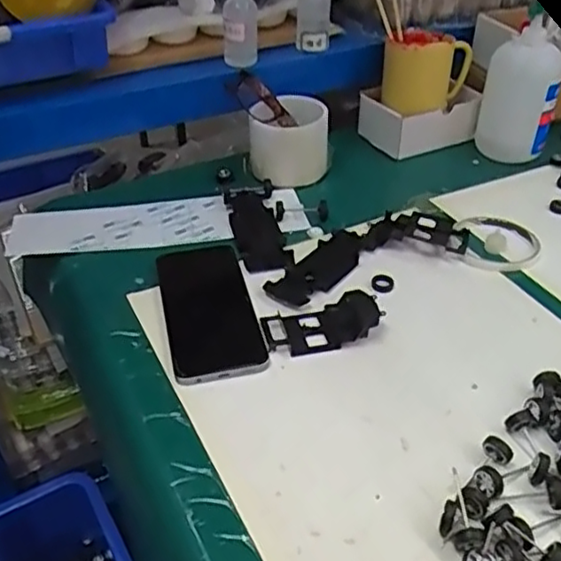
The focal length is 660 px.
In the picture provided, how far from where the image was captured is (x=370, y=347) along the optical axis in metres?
0.53

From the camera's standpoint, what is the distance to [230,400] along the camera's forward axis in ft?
1.59

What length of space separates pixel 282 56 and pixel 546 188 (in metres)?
0.33

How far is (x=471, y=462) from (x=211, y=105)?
0.52 metres

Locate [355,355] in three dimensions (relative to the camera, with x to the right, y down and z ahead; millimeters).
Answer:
(60, 60, 524)

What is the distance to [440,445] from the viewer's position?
1.492 feet

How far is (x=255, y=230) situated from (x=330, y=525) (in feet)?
1.05

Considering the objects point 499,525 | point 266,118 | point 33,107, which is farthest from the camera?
point 266,118

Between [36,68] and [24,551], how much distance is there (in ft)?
2.27

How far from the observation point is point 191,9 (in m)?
0.76

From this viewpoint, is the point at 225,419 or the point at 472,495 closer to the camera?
the point at 472,495

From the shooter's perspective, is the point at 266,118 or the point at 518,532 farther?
the point at 266,118

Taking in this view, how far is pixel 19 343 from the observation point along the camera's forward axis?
0.83 meters

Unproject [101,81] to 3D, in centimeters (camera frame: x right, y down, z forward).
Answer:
(-18.5, -20.6, 67.4)

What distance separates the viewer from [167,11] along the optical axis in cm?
75.8

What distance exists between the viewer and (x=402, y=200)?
2.399 ft

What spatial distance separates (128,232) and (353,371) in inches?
11.00

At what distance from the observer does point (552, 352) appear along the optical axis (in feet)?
1.72

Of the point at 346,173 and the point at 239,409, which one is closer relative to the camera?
the point at 239,409

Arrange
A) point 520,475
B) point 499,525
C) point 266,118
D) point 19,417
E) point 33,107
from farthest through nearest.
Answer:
point 19,417, point 266,118, point 33,107, point 520,475, point 499,525

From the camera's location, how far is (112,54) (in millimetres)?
689

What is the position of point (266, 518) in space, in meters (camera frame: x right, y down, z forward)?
(-0.009, 0.146, 0.409)

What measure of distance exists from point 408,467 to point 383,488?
24 millimetres
